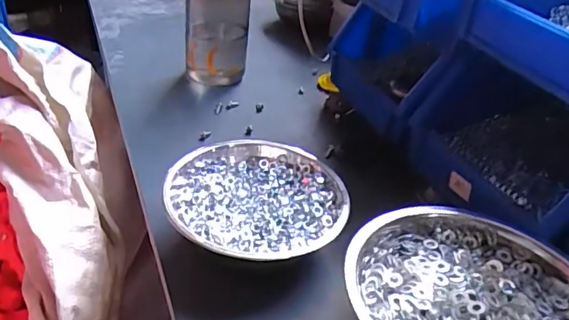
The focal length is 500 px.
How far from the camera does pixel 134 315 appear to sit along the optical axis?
67.0 centimetres

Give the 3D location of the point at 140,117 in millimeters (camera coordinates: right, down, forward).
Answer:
(-203, -59, 684)

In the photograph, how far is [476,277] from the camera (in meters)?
0.392

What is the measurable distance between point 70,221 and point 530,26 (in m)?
0.493

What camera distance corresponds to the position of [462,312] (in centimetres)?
36.6

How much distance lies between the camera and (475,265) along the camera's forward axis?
0.405m

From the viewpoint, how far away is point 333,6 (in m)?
0.942

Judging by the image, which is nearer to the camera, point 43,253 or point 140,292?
point 43,253

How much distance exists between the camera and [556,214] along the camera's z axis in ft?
1.384

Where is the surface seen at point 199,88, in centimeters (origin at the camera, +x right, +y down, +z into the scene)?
(-12.8, -10.6, 73.5)

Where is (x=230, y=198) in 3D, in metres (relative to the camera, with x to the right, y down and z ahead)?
(-0.052, 0.037, 0.465)

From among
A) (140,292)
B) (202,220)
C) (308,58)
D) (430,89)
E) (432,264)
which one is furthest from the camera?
(308,58)

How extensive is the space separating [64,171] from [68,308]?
0.166m

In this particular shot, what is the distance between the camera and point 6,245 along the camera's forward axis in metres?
0.691

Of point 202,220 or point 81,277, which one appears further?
point 81,277

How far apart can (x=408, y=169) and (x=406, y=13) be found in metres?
0.172

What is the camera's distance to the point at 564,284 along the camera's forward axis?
0.399 meters

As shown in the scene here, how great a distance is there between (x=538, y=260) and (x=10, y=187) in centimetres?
54.2

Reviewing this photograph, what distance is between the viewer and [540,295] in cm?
38.4

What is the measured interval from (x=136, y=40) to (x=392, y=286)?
64.3 centimetres

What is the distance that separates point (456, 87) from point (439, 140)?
6.1 cm

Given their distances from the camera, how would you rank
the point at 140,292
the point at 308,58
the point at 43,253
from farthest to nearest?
the point at 308,58 → the point at 140,292 → the point at 43,253

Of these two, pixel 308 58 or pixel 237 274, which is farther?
pixel 308 58
